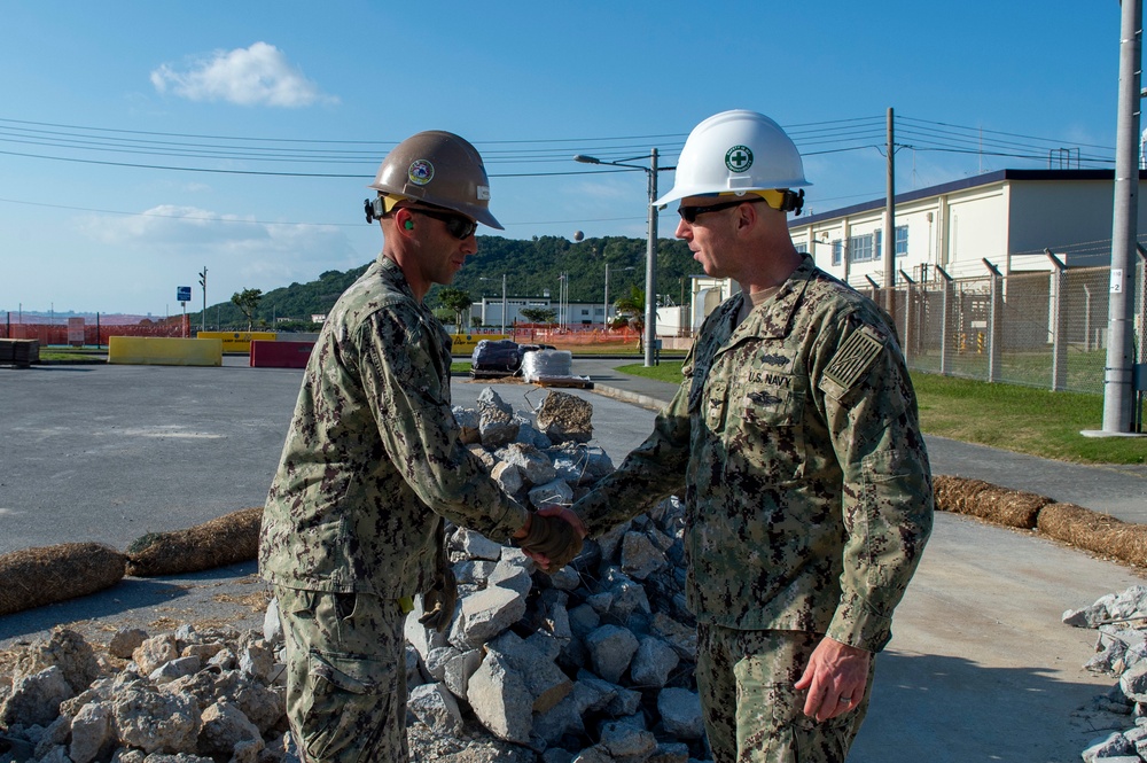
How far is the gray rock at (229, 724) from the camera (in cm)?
371.9
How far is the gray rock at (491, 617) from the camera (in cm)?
421.1
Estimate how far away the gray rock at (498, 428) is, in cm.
606.2
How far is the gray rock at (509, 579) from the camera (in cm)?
452.7
